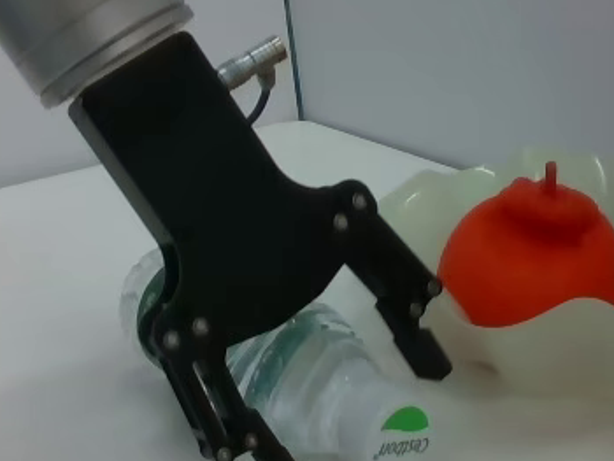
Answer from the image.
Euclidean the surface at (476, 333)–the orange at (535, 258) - 57 mm
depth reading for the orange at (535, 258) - 439 mm
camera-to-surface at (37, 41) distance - 306 mm
